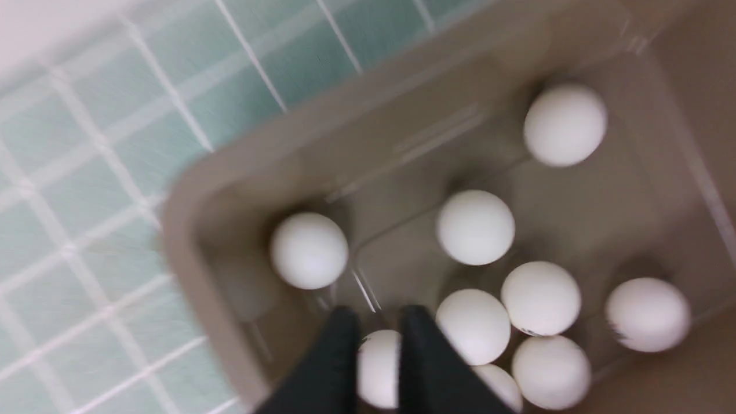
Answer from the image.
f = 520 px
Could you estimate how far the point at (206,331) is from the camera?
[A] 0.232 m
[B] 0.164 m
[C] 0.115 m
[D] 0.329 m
[A]
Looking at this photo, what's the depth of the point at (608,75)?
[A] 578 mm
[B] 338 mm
[B]
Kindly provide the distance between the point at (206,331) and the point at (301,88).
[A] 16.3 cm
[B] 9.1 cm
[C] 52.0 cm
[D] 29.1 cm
[A]
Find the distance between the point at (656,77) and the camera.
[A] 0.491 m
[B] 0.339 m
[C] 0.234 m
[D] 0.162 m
[B]
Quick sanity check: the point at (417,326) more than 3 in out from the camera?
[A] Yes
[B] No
[A]
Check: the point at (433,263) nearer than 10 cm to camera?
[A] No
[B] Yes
[A]
